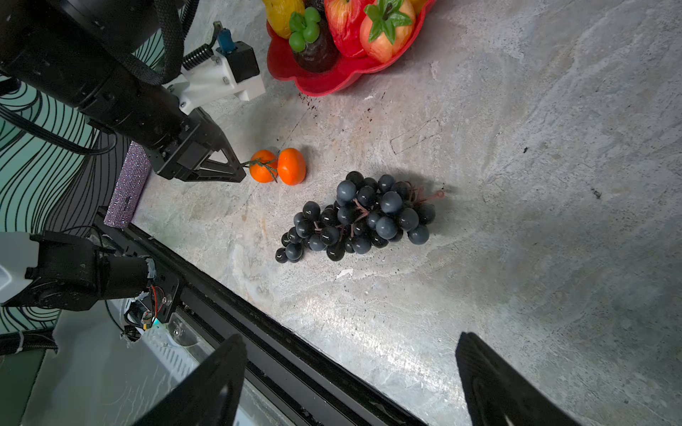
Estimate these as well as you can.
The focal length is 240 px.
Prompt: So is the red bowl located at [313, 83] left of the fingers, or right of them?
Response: left

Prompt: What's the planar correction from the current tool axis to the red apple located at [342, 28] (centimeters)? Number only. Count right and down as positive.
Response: [-0.6, -13.6]

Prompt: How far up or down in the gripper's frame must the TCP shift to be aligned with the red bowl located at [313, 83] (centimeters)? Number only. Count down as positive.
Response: -8.5

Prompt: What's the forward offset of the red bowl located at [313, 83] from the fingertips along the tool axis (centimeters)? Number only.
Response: 28.0

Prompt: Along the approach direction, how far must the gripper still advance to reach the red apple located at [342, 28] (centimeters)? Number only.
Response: 26.1

